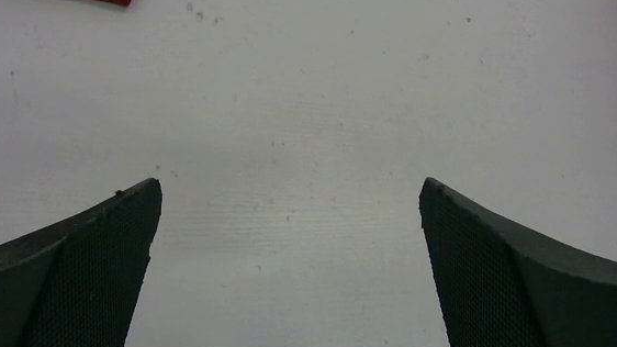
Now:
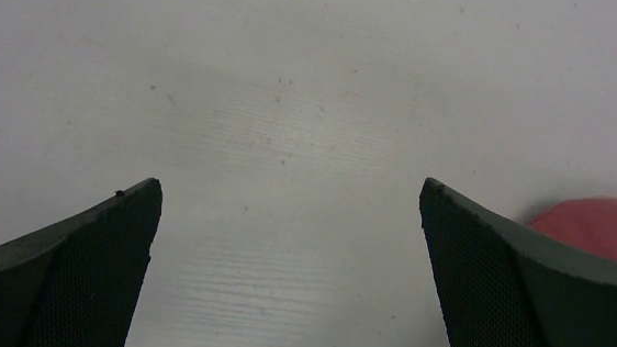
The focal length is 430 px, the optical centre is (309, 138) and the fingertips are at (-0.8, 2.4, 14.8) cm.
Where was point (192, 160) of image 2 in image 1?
[202, 228]
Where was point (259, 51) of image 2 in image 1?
[250, 121]
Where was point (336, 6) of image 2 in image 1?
[313, 71]
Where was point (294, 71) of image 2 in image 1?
[285, 134]
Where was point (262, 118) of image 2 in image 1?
[263, 180]
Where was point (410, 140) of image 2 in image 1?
[403, 179]
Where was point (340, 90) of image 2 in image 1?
[331, 144]
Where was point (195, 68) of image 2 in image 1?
[195, 145]
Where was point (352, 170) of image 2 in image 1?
[354, 216]
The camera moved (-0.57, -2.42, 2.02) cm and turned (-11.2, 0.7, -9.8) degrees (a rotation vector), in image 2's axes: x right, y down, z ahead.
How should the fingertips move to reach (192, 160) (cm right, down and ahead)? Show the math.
Same point in image 1: (202, 228)
Lens distortion: small
Without the rotation = (202, 228) rotated by (11.2, -0.7, 9.8) degrees = (192, 124)
Shift in y = 124 - 160 = -36 px
Pixels from centre = 124 - 138 = -14 px
Depth = (focal length * move down - pixels from centre * move ahead) / shift = (430 * (-2.42) - (-14) * 2.02) / (-36) = (-1040.6 - (-28.28)) / (-36) = -1012.32 / (-36) = 28.1 cm
Right of the camera = (x - centre x) * depth / focal length = (192 - 309) * 28.1 / 430 = -7.6 cm
Down from the camera = (y - centre y) * depth / focal length = (160 - 138) * 28.1 / 430 = 1.4 cm
Offset = (right, down, depth) - fingertips = (-7.6, 1.4, 28.1) - (-0.8, 2.4, 14.8) = (-6.8, -1.0, 13.3) cm
Between the fingers? no
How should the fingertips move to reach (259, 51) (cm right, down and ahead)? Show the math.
Same point in image 1: (250, 121)
Lens distortion: small
Without the rotation = (250, 121) rotated by (11.2, -0.7, 9.8) degrees = (254, 25)
Shift in y = 25 - 51 = -26 px
Pixels from centre = 25 - 138 = -113 px
Depth = (focal length * move down - pixels from centre * move ahead) / shift = (430 * (-2.42) - (-113) * 2.02) / (-26) = (-1040.6 - (-228.26)) / (-26) = -812.34 / (-26) = 31.2 cm
Right of the camera = (x - centre x) * depth / focal length = (259 - 309) * 31.2 / 430 = -3.6 cm
Down from the camera = (y - centre y) * depth / focal length = (51 - 138) * 31.2 / 430 = -6.3 cm
Offset = (right, down, depth) - fingertips = (-3.6, -6.3, 31.2) - (-0.8, 2.4, 14.8) = (-2.8, -8.7, 16.4) cm
Between the fingers? no
